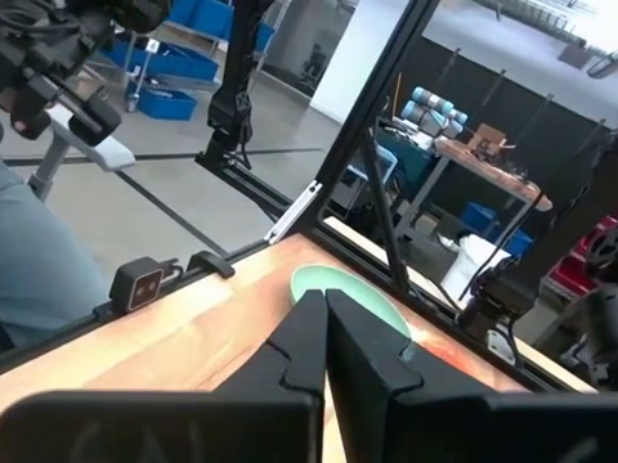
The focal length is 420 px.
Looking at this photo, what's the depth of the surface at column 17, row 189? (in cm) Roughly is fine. 75 centimeters
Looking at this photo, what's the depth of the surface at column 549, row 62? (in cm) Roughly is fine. 424 centimeters
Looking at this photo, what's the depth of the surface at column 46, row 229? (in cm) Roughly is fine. 74 centimeters
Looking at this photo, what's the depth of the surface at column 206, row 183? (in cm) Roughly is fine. 283 centimeters
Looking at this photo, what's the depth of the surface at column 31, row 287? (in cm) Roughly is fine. 68 centimeters
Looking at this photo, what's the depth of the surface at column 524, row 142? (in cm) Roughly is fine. 393 centimeters
